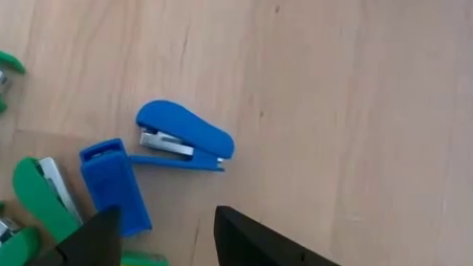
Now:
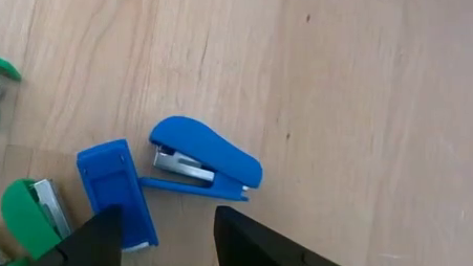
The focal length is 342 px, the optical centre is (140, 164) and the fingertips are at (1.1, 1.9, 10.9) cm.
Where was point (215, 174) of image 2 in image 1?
[194, 149]
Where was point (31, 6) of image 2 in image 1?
[32, 8]
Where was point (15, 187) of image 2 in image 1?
[23, 164]
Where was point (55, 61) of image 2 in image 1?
[54, 54]
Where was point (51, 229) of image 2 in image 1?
[56, 200]
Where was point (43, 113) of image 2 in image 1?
[46, 99]
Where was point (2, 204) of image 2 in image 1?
[13, 180]
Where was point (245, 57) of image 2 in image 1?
[222, 45]
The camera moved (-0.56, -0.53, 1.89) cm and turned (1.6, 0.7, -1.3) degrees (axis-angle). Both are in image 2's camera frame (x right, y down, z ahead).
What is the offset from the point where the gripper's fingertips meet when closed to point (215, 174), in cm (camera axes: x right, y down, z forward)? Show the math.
Match in image 1: (194, 149)
Lens distortion: small
With the camera's turn undone = (194, 149) rotated by (-1.6, -0.7, 1.3) degrees = (190, 160)
Shift in x = 190 - 215 = -25 px
Pixels from centre = 190 - 140 = 50 px
Depth = (focal length * move right - pixels from centre * move ahead) / shift = (342 * (-0.56) - 50 * 1.89) / (-25) = (-191.52 - 94.5) / (-25) = -286.02 / (-25) = 11.4 cm
Right of the camera = (x - centre x) * depth / focal length = (215 - 140) * 11.4 / 342 = 2.5 cm
Down from the camera = (y - centre y) * depth / focal length = (174 - 164) * 11.4 / 342 = 0.3 cm
Offset = (right, down, depth) - fingertips = (2.5, 0.3, 11.4) - (1.1, 1.9, 10.9) = (1.4, -1.6, 0.5) cm
If I closed now, would that point be between the fingertips? maybe
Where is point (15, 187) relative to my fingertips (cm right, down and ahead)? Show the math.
Match in image 1: (23, 164)
Lens distortion: small, but the point shifts too little to triangulate reliably
Estimated depth: about 11.2 cm
Right of the camera = (x - centre x) * depth / focal length = (15 - 140) * 11.2 / 342 = -4.1 cm
Down from the camera = (y - centre y) * depth / focal length = (187 - 164) * 11.2 / 342 = 0.8 cm
Offset = (right, down, depth) - fingertips = (-4.1, 0.8, 11.2) - (1.1, 1.9, 10.9) = (-5.2, -1.1, 0.3) cm
If I closed now, would that point be between the fingertips? no
